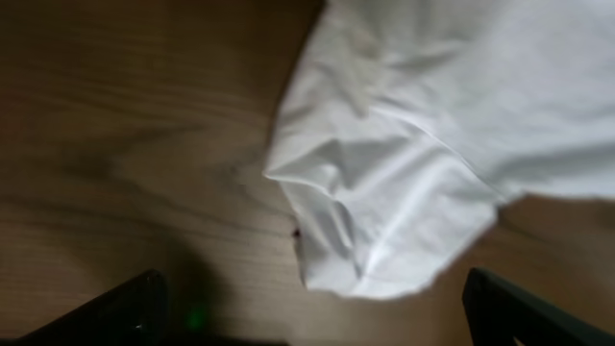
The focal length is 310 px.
How far are the fingers' ends from the white fabric at (447, 116)? In cm, please.
=> 17.3 cm
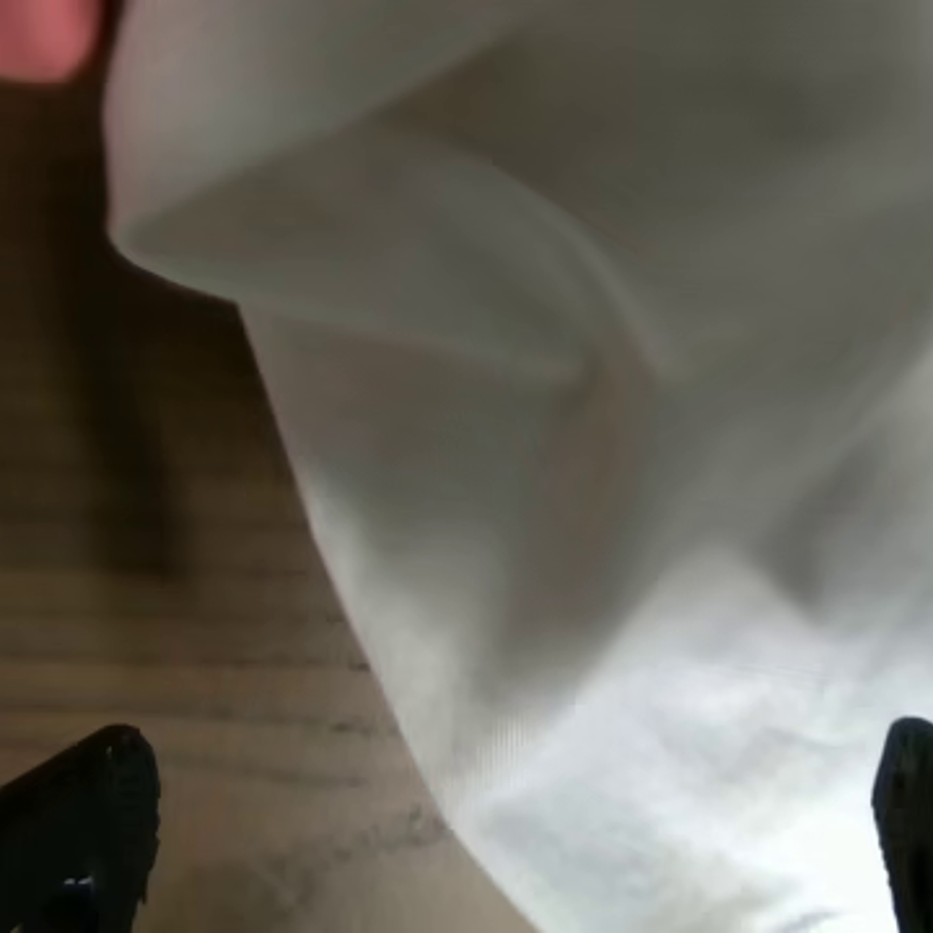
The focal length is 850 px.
How far are the fingers' ends from the white fabric at (783, 301)? In cm, please.
=> 6.9 cm
